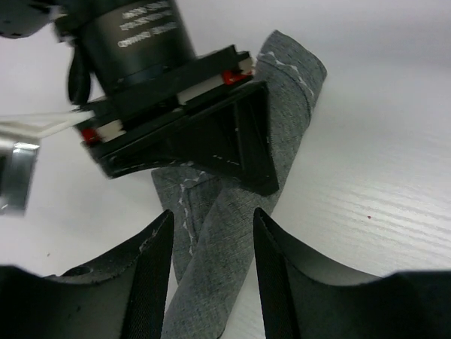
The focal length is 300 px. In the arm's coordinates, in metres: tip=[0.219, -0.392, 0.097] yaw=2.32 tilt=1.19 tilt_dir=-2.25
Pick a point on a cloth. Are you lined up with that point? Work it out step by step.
Cloth: pixel (213, 256)
Going straight down, the gripper lands at: (241, 227)
Gap right in the picture ≈ -0.020 m
Gap up in the picture ≈ -0.018 m
Picture right, in the arm's axes = (cos(yaw), sin(yaw)) = (cos(2.32), sin(2.32)) = (-0.681, 0.732)
Picture up, in the arm's axes = (-sin(yaw), cos(yaw)) = (-0.732, -0.681)
Move = gap right * picture right + gap up * picture up = -0.020 * (-0.681, 0.732) + (-0.018) * (-0.732, -0.681) = (0.027, -0.002) m
Target = tip + move = (0.219, -0.392) + (0.027, -0.002) = (0.246, -0.394) m
Distance to move = sqrt(0.027^2 + (-0.002)^2) = 0.027 m
Lined up (within 0.02 m)? 0.027 >= 0.02, so no
